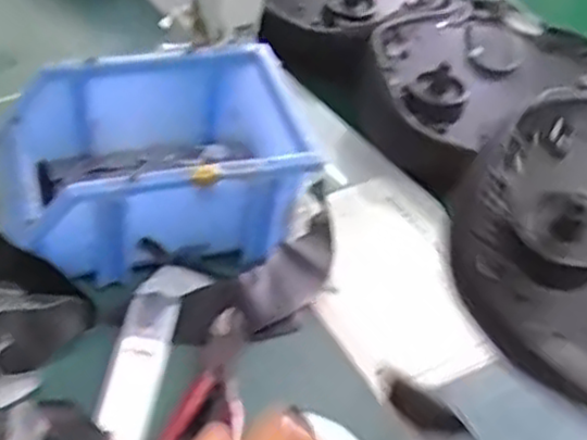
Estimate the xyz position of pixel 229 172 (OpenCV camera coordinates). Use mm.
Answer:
(-35, -26, 425)

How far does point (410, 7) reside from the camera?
0.647 m

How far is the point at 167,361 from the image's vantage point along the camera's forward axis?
40.9 centimetres

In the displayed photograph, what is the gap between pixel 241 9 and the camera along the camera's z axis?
24.58 inches

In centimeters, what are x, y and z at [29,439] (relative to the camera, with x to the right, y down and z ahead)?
(-13.0, 10.9, 37.5)

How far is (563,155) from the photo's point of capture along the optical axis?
0.376 meters

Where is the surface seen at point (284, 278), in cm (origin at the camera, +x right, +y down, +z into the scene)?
(-0.6, 3.5, 46.9)

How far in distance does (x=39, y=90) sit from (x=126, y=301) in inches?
5.63

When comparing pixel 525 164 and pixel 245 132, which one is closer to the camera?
pixel 525 164

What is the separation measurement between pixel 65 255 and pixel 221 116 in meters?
0.160

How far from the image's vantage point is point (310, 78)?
646 millimetres

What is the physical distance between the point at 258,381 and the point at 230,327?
0.109ft

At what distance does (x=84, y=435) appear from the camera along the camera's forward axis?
36.5 cm

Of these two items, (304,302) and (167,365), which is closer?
(167,365)

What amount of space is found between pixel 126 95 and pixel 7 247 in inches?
5.11

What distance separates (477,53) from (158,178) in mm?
307

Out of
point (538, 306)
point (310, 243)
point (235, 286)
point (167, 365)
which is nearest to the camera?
point (538, 306)

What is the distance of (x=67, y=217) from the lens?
0.403m

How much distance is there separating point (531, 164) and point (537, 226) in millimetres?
28

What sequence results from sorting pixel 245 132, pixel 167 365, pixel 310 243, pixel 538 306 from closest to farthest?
1. pixel 538 306
2. pixel 167 365
3. pixel 310 243
4. pixel 245 132

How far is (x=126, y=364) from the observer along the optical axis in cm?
40.0

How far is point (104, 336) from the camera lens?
420mm

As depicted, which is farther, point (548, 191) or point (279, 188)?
point (279, 188)
